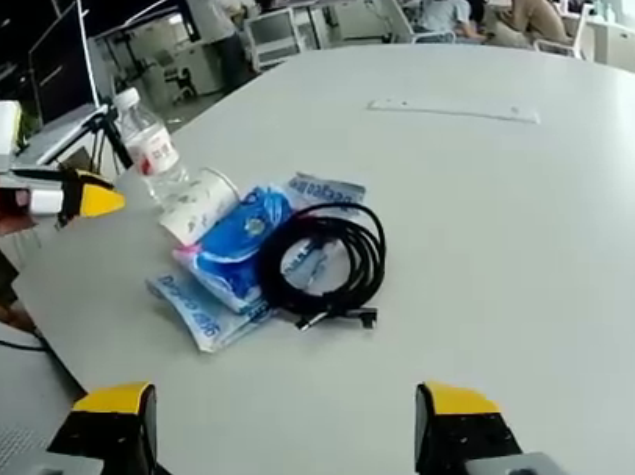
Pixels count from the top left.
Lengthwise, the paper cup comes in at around 8 centimetres.
